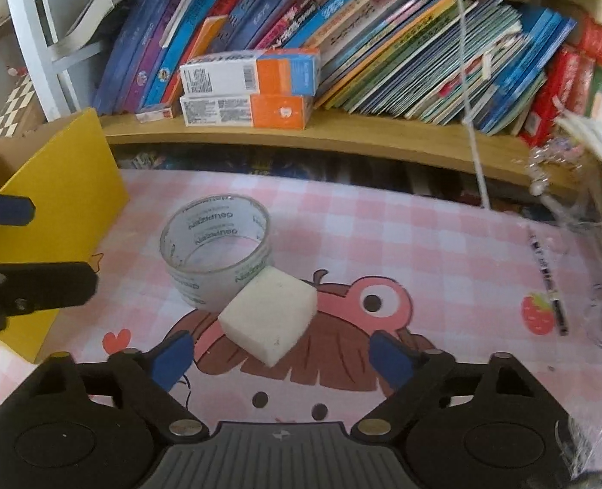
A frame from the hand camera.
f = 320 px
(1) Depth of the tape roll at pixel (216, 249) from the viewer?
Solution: about 26.8cm
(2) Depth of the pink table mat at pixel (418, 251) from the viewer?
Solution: about 25.9cm
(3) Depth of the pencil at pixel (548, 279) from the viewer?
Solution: about 23.0cm
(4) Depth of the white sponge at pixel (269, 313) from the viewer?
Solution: about 19.1cm
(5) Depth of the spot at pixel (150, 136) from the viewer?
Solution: about 36.0cm
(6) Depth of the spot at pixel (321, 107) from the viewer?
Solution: about 36.4cm
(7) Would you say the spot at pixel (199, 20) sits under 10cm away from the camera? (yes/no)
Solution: no
